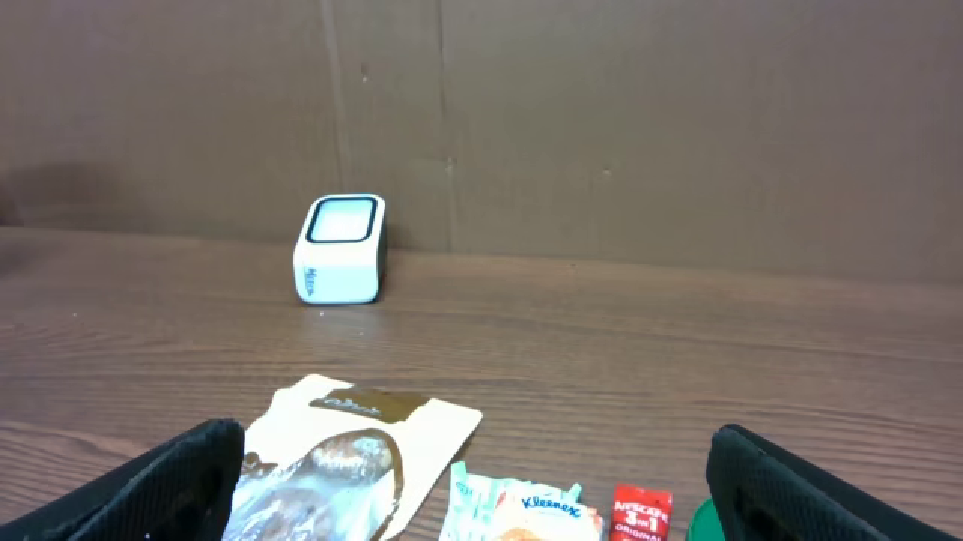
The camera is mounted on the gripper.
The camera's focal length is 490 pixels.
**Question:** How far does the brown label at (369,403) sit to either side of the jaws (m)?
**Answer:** Left by 0.085 m

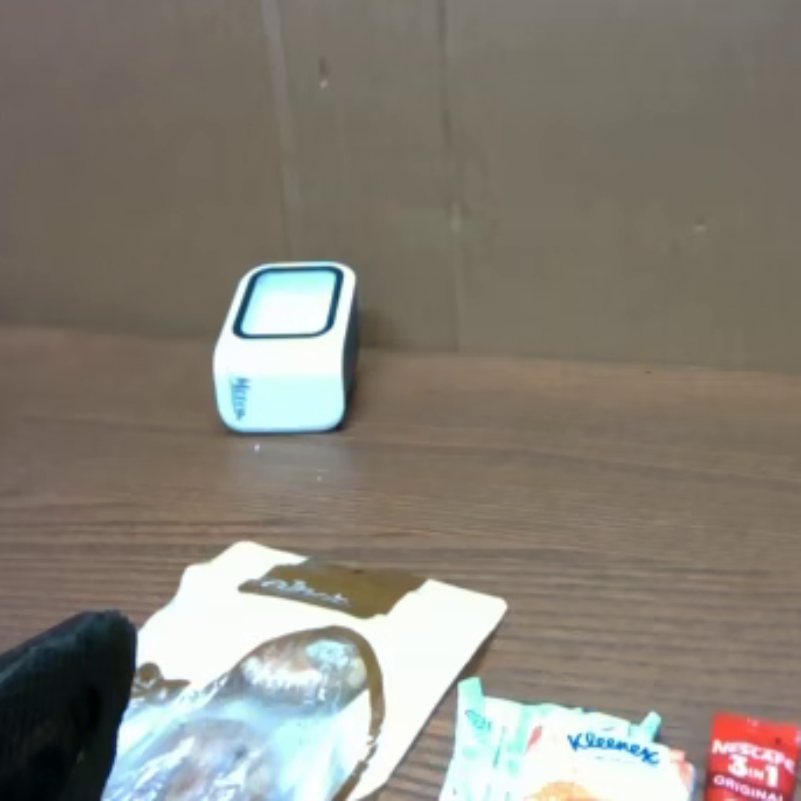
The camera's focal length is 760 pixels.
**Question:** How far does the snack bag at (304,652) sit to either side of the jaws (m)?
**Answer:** Left by 0.089 m

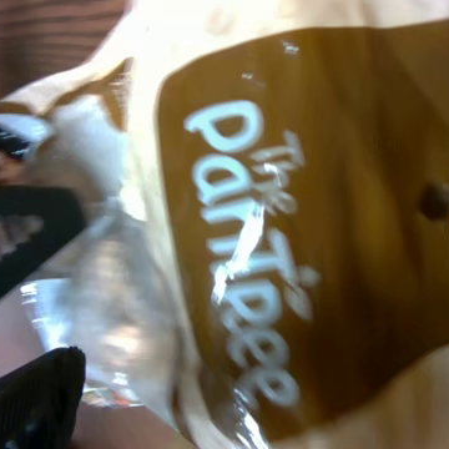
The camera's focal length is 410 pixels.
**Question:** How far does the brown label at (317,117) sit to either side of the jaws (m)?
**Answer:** Right by 0.008 m

